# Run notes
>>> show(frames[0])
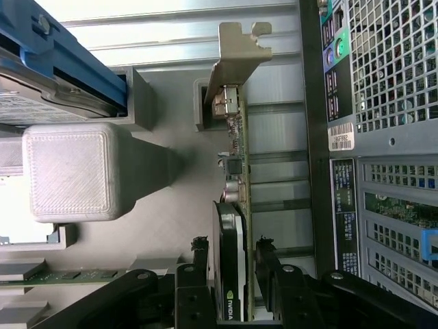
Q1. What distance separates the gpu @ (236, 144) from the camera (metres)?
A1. I'd estimate 0.148 metres.

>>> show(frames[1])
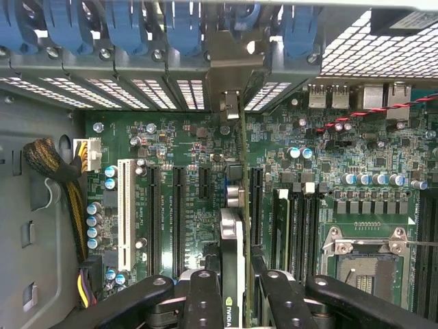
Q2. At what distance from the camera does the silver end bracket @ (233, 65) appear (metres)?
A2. Around 0.105 metres.

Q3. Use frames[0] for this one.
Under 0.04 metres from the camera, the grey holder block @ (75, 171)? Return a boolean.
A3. false

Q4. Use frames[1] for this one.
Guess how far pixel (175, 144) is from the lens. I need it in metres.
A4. Approximately 0.216 metres.

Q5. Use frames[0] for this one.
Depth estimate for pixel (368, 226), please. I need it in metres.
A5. That's 0.191 metres.

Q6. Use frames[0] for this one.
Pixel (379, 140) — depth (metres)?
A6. 0.140 metres, roughly.

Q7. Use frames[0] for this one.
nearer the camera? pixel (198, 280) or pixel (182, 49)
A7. Pixel (198, 280) is nearer the lens.

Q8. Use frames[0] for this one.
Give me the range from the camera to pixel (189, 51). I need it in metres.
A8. The depth is 0.219 metres.

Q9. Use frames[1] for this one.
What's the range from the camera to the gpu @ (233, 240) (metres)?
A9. Depth: 0.129 metres.

